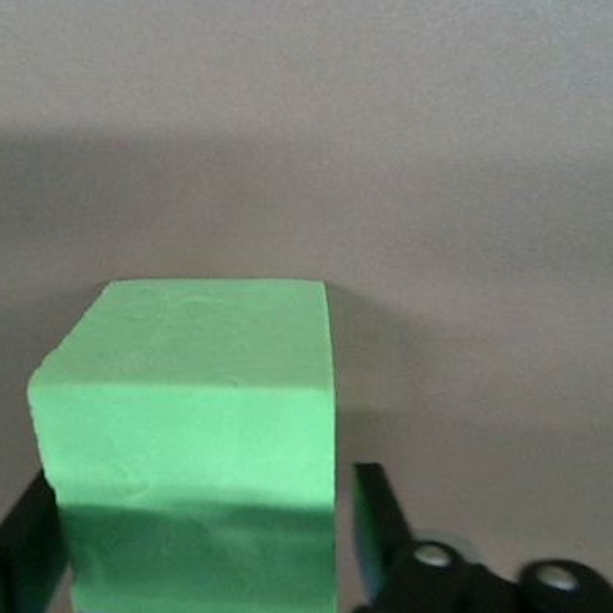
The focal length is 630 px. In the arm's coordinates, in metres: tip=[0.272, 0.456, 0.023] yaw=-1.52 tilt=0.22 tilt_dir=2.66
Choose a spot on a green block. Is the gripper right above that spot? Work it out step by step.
Green block: at (188, 450)
Where the gripper would land: (213, 484)
Error right in the picture ≈ 0.001 m
Error up in the picture ≈ 0.031 m
Picture right, in the arm's axes = (cos(yaw), sin(yaw)) = (cos(-1.52), sin(-1.52)) = (0.051, -0.999)
Picture up, in the arm's axes = (-sin(yaw), cos(yaw)) = (0.999, 0.051)
Move = error right * picture right + error up * picture up = 0.001 * (0.051, -0.999) + 0.031 * (0.999, 0.051) = (0.031, 0.001) m
Goal = tip + move = (0.272, 0.456) + (0.031, 0.001) = (0.303, 0.457) m
Length of the move = sqrt(0.031^2 + 0.001^2) = 0.031 m
Lined up (within 0.02 m)? 0.031 >= 0.02, so no
